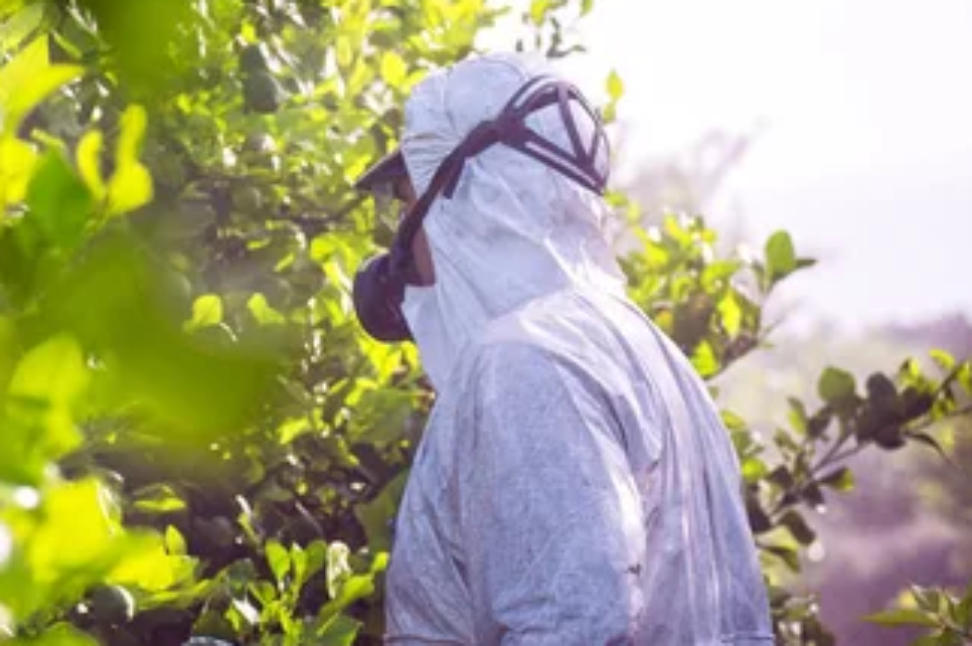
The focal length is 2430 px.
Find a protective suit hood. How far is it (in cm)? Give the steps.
Position in the image: (496, 209)
Opposite edges: (472, 58), (514, 309)
Size in pixels = sqrt((514 - 472)^2 + (309 - 58)^2) = 254 px
True size ≈ 26.0 cm
Distance = focal length * true size / size in pixels = 2430 * 26.0 / 254 = 248.7 cm
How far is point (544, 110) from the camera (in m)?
2.492
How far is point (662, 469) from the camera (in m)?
2.276
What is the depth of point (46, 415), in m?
1.264
